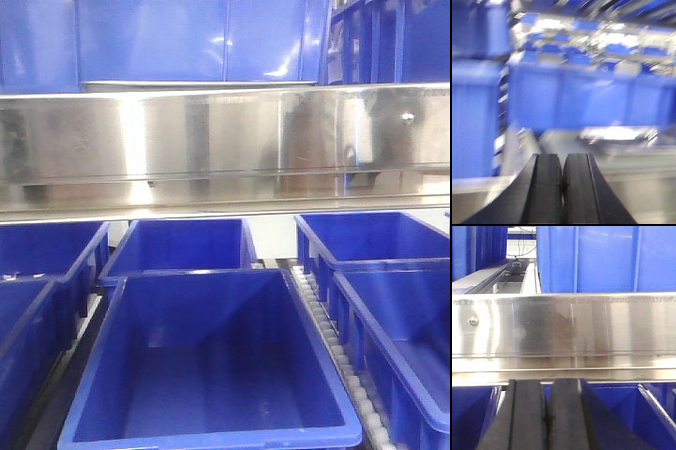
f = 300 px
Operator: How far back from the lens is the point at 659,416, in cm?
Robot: Around 83.0 centimeters
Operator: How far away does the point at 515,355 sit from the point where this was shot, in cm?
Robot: Around 30.7 centimeters
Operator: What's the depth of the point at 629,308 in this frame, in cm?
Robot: Around 30.8 centimeters
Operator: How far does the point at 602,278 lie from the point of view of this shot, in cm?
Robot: Around 32.5 centimeters
